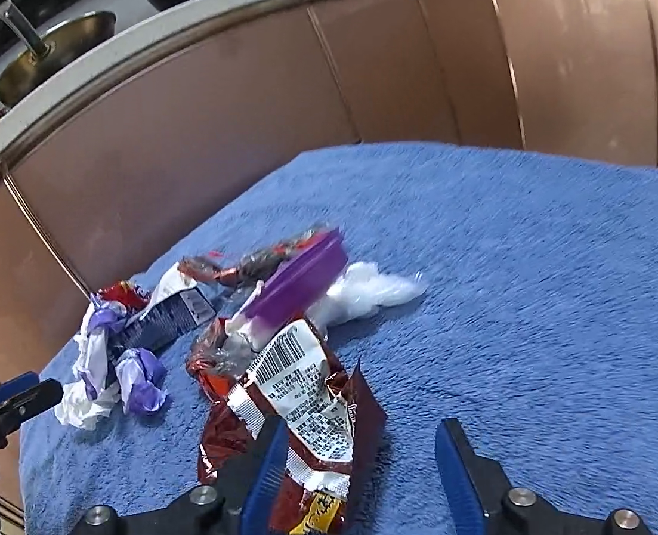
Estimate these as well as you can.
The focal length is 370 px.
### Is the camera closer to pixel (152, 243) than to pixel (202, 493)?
No.

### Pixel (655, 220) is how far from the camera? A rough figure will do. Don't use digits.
Twenty centimetres.

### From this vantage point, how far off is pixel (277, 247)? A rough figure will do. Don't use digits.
Thirty-two centimetres.

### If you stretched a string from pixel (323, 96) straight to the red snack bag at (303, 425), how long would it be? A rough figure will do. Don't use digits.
Sixty-three centimetres.

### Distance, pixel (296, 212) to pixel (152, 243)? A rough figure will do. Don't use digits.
Thirty centimetres.

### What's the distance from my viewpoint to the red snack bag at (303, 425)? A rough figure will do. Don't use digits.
Seventeen centimetres.

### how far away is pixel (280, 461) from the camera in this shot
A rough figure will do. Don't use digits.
Ten centimetres.

